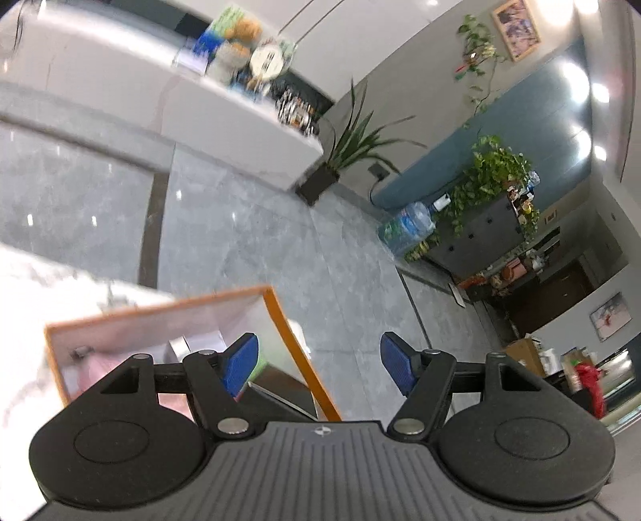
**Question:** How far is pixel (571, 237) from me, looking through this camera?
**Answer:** It's about 3777 mm away.

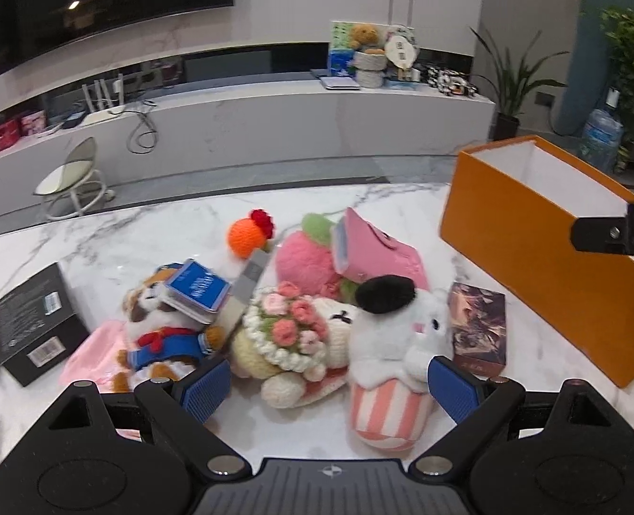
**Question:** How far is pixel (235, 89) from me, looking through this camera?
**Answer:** It's about 1369 mm away.

